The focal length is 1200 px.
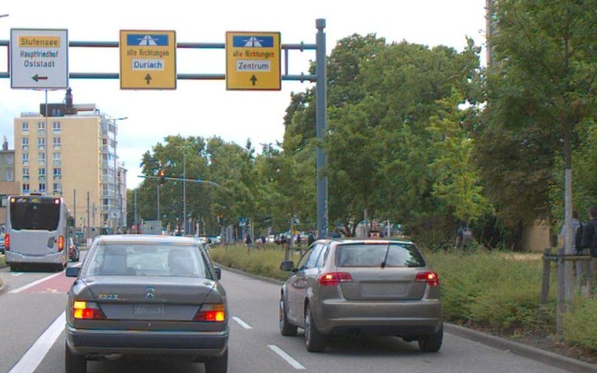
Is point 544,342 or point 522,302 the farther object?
point 522,302

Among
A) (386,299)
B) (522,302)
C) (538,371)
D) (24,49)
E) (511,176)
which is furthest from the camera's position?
(511,176)

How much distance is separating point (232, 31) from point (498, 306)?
21242mm

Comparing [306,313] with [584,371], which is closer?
[584,371]

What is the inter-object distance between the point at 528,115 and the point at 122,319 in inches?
292

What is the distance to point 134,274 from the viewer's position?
13.2m

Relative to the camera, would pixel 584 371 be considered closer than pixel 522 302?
Yes

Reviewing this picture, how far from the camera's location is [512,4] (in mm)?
16000

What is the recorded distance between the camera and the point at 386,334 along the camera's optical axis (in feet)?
48.3

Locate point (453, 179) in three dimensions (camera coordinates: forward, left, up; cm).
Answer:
(6772, -859, 39)

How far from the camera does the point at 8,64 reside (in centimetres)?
3518

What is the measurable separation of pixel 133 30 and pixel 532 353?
23.7 m

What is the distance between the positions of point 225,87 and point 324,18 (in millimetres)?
3827

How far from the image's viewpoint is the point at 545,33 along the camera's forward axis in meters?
17.0

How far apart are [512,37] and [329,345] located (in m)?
4.54

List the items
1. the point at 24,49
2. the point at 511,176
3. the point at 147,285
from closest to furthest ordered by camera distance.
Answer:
the point at 147,285 → the point at 24,49 → the point at 511,176

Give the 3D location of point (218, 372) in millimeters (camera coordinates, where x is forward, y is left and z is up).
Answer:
(11875, 799, -1771)

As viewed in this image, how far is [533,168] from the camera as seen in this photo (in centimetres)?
5121

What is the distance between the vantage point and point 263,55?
37.1 m

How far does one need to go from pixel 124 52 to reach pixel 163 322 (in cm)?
2595

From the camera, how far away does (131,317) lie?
11029 mm

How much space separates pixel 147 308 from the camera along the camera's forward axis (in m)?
11.1

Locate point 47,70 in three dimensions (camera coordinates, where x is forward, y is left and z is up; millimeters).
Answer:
(35687, 7530, 3339)
